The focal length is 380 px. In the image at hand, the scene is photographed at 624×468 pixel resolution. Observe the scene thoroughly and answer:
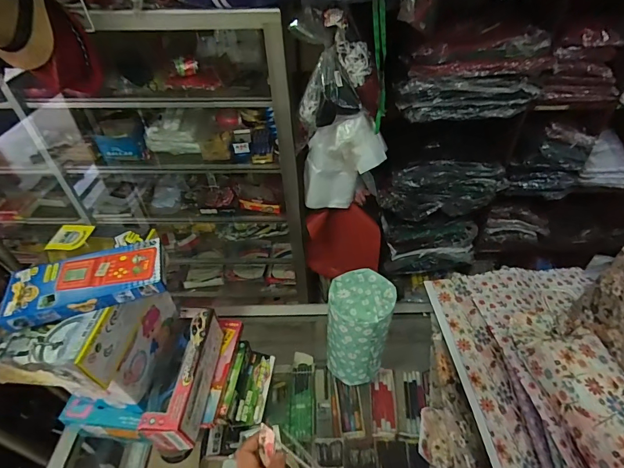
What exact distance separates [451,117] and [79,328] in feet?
3.33

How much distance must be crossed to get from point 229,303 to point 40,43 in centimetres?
124.2

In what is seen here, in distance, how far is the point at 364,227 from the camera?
1338mm

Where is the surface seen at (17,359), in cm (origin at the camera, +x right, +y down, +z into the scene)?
(-32.1, 13.7, 42.6)

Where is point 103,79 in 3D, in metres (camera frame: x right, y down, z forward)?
(-0.535, -0.397, 0.992)

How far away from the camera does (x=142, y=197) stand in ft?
4.92

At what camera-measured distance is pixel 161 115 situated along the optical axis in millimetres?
1216

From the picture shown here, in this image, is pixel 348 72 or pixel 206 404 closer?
pixel 206 404

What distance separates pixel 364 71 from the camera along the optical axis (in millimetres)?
933

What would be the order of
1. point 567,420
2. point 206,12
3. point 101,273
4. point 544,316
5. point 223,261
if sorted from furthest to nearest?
1. point 223,261
2. point 206,12
3. point 544,316
4. point 567,420
5. point 101,273

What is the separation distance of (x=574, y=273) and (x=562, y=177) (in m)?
0.50

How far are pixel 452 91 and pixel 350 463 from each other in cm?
92.8

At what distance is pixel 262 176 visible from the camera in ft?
4.73

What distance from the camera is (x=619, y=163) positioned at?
119.6 centimetres

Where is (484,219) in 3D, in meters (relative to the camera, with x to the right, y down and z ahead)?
(0.636, -0.055, 1.358)

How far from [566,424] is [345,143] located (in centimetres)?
77.2

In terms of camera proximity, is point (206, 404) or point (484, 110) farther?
point (484, 110)

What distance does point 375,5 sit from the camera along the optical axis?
796mm

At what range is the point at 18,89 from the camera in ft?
3.46

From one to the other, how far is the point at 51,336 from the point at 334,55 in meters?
0.82

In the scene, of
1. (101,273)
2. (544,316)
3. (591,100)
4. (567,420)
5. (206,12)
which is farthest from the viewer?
(591,100)

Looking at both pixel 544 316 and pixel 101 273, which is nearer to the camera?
pixel 101 273

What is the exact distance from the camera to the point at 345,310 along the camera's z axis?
57.5cm
